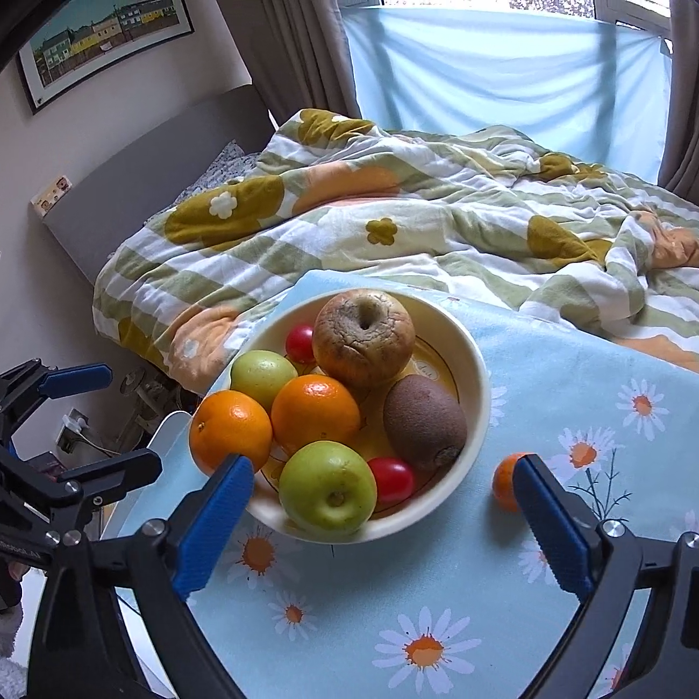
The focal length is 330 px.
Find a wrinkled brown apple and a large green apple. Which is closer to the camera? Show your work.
Wrinkled brown apple: pixel (362, 331), depth ≈ 21.2 cm
Large green apple: pixel (326, 486), depth ≈ 15.3 cm
Depths: 15.3 < 21.2
Closer to the camera: large green apple
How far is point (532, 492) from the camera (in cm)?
9.4
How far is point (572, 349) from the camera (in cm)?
24.7
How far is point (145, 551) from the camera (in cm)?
5.7
